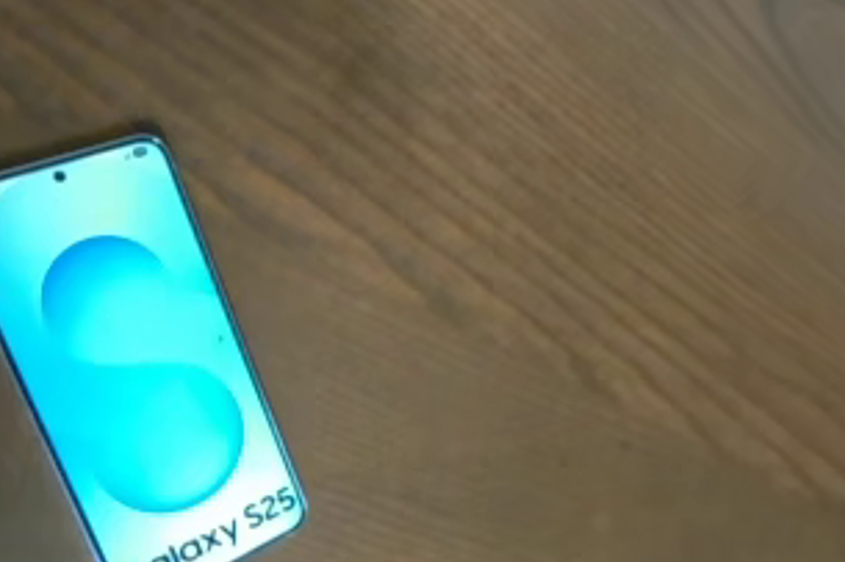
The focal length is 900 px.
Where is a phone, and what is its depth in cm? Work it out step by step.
Pixel: (78, 239)
Edge pixels: (31, 407), (230, 317)
Size in the image = √((230 − 31)² + (407 − 317)²) = 218 px
True size ≈ 6.7 cm
Distance from the camera = focal length × true size / size in the image = 900 × 6.7 / 218 = 27.7 cm
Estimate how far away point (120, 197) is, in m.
0.287
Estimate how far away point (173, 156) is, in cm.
29.8
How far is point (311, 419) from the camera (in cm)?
33.8
